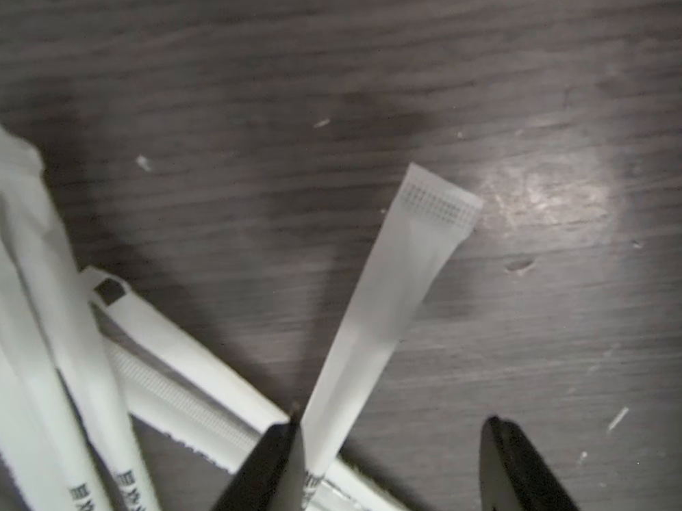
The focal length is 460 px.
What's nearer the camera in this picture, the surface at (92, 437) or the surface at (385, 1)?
the surface at (385, 1)
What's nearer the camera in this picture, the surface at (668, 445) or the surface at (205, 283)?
the surface at (205, 283)
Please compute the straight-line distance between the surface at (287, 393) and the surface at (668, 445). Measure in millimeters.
113 mm
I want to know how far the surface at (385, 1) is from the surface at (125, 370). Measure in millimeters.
102 mm
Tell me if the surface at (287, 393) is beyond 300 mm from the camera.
no
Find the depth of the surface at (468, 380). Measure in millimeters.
124 mm
